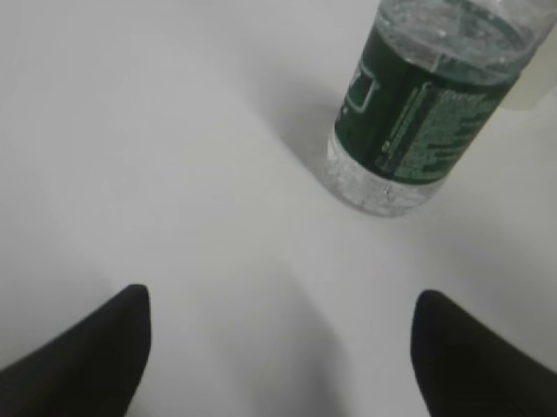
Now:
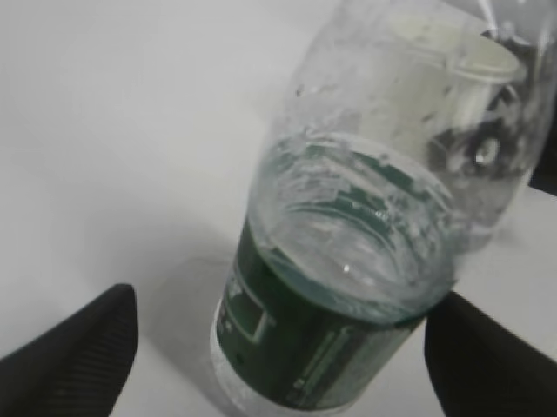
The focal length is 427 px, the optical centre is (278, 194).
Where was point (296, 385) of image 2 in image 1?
[383, 148]
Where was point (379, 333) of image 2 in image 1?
[447, 91]
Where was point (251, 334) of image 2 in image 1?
[361, 105]
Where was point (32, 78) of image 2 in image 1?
out of view
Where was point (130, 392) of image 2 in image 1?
[265, 161]
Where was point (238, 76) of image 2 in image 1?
out of view
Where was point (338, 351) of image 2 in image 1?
[418, 109]
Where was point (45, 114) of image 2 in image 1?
out of view
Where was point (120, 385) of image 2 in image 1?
on the gripper
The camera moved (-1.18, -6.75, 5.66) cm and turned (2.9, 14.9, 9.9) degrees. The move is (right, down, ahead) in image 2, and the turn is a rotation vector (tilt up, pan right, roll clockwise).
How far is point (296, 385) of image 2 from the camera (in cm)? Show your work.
Same point in image 1: (383, 148)
Lens distortion: small
Corrected for the turn = (383, 148) rotated by (-2.9, -14.9, -9.9) degrees = (263, 163)
Parallax in y = 163 - 385 = -222 px
Pixels from centre = 163 - 194 = -31 px
Depth = (focal length * move down - pixels from centre * move ahead) / parallax = (427 * (-6.75) - (-31) * 5.66) / (-222) = (-2882.25 - (-175.46)) / (-222) = -2706.79 / (-222) = 12.2 cm
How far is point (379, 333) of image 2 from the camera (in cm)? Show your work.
Same point in image 1: (447, 91)
Lens distortion: small
Corrected for the turn = (447, 91) rotated by (-2.9, -14.9, -9.9) degrees = (311, 103)
Parallax in y = 103 - 333 = -230 px
Pixels from centre = 103 - 194 = -91 px
Depth = (focal length * move down - pixels from centre * move ahead) / parallax = (427 * (-6.75) - (-91) * 5.66) / (-230) = (-2882.25 - (-515.06)) / (-230) = -2367.19 / (-230) = 10.3 cm
